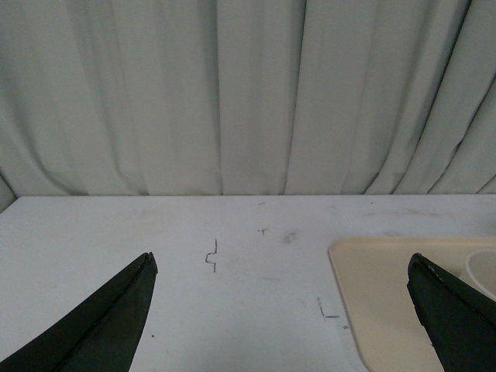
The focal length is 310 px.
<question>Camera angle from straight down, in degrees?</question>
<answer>60 degrees</answer>
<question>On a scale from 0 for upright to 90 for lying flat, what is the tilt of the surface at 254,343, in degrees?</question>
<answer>90 degrees</answer>
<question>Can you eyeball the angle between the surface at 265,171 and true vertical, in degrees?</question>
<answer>14 degrees</answer>
